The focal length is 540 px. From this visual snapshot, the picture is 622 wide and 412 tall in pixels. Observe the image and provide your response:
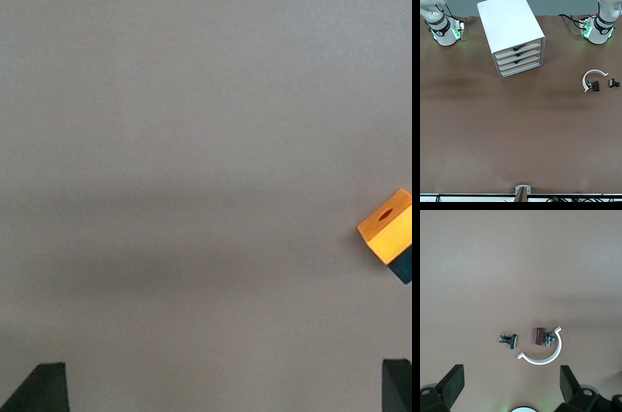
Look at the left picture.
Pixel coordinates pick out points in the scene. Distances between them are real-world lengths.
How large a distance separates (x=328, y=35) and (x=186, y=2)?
167 mm

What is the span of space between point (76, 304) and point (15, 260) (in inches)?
3.67

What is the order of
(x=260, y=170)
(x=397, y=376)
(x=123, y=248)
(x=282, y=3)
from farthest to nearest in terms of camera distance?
1. (x=123, y=248)
2. (x=260, y=170)
3. (x=282, y=3)
4. (x=397, y=376)

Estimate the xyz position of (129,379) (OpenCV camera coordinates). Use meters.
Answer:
(-0.097, 0.222, 0.713)

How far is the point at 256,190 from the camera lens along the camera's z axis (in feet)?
2.092

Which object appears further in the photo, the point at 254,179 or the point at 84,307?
the point at 84,307

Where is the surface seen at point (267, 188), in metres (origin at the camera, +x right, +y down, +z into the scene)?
(0.074, -0.021, 0.636)

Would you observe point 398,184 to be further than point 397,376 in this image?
Yes

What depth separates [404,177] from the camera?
0.610 m

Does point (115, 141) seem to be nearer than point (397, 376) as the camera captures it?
No

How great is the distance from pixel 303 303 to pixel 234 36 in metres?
0.331

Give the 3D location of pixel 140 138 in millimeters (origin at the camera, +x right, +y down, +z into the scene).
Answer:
(-77, -80, 644)

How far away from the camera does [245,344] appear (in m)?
0.682

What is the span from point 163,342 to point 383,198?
32.8 cm

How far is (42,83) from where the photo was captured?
64.5cm

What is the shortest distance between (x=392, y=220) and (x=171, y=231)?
261mm

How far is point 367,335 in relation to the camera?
658 mm

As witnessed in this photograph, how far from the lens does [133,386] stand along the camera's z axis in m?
0.715

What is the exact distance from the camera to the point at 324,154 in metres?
0.617

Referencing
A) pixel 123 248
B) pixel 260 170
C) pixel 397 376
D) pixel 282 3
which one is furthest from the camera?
pixel 123 248

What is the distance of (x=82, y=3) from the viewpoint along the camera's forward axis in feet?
2.029

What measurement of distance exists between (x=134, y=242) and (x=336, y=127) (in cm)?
28.1

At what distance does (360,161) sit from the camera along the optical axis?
2.013 ft
